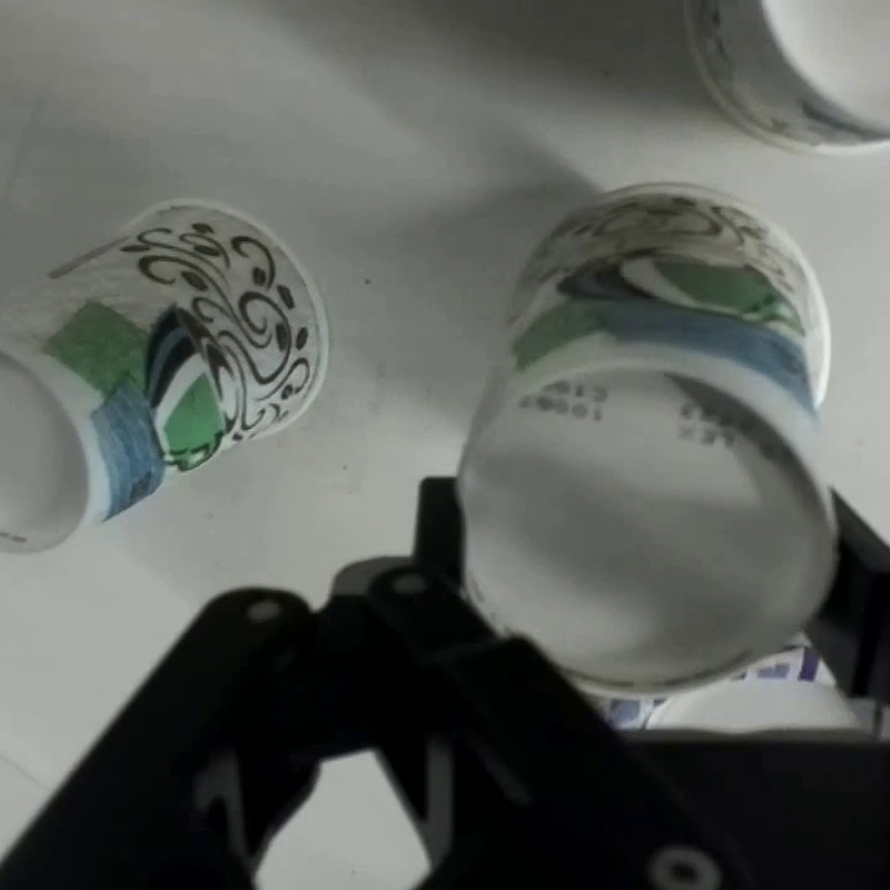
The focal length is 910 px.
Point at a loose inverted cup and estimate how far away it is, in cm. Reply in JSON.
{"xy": [113, 376], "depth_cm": 22.6}
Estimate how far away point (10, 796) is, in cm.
44.3
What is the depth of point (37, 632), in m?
0.408
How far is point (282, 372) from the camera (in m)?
0.292
